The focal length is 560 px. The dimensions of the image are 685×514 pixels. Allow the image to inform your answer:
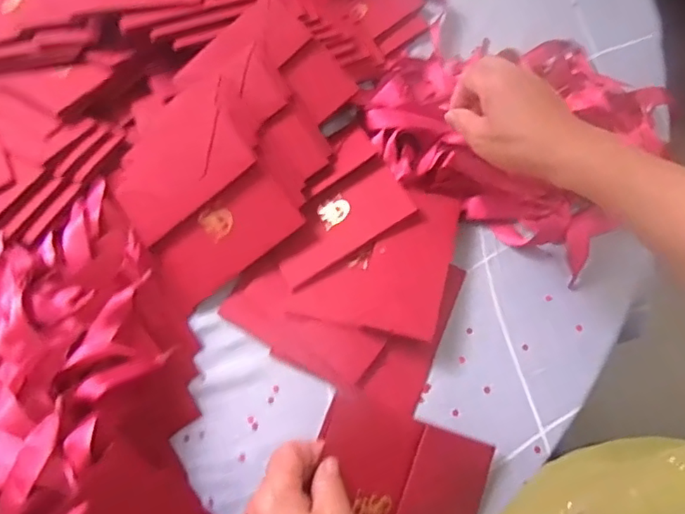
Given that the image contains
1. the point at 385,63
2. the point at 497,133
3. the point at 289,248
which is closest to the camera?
the point at 497,133

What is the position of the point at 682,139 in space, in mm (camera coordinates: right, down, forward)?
(1207, -415, 1863)

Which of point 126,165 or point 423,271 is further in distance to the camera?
point 126,165

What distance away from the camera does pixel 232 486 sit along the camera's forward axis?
1.630 feet

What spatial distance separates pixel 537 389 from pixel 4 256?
494 millimetres

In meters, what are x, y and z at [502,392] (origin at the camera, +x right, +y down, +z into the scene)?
(0.138, 0.116, 0.480)

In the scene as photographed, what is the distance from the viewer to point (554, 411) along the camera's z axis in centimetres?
46.6

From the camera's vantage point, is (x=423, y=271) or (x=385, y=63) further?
(x=385, y=63)

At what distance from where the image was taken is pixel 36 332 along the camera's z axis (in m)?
0.50

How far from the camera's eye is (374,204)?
1.739 ft

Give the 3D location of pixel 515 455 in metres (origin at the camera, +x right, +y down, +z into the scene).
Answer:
(0.142, 0.161, 0.459)

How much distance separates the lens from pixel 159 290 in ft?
1.79

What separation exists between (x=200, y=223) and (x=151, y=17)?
23.5cm

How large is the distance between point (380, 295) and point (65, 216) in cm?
31.8

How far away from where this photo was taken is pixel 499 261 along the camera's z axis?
0.51m

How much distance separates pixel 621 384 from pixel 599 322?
11.63 inches

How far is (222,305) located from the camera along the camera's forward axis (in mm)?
555

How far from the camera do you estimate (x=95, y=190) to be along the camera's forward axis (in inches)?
22.54

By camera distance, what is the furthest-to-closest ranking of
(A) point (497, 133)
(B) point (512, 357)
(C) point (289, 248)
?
(C) point (289, 248), (B) point (512, 357), (A) point (497, 133)

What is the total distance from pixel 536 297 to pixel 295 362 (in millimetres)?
226

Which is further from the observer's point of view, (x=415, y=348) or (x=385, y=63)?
(x=385, y=63)

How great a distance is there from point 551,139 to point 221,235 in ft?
1.02

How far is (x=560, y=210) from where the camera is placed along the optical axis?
490 mm
